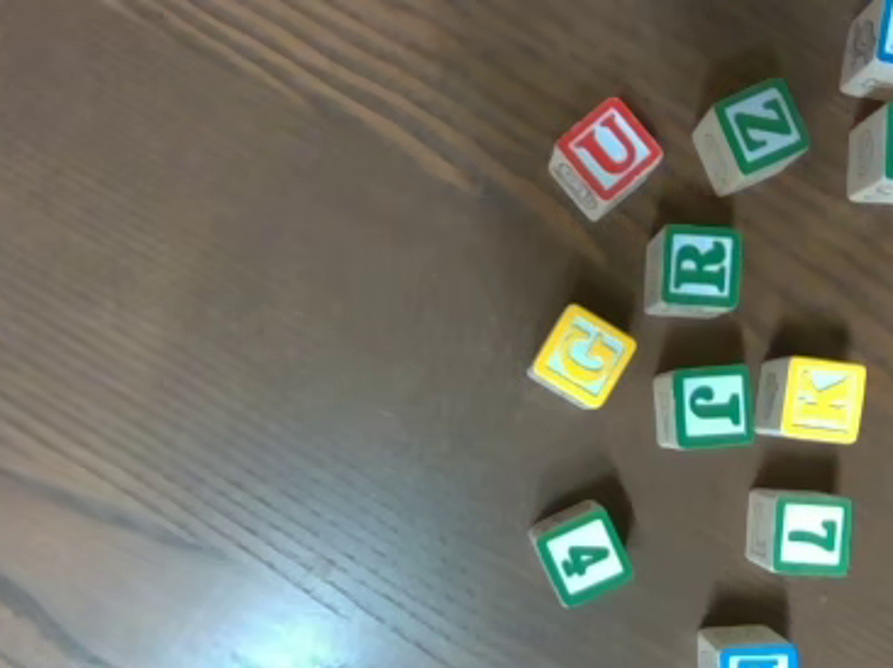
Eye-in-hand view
Operator: Measured horizontally, which is nearer the left border of the photo: the yellow block at (x=586, y=352) or the cube at (x=750, y=659)?
Robot: The yellow block.
Operator: Which horizontal direction in the image must a gripper holding the cube at (x=750, y=659) go to deliver it to the yellow block at (x=586, y=352), left or right?
Robot: Left.
